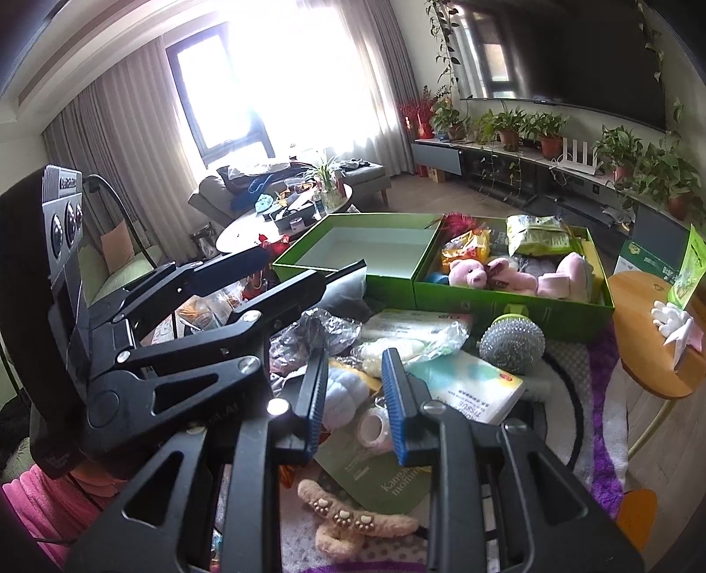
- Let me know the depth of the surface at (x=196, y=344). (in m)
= 0.088
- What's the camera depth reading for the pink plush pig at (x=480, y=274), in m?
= 0.301
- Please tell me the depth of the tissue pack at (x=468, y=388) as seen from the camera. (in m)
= 0.234
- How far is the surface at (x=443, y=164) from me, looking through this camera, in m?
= 2.016
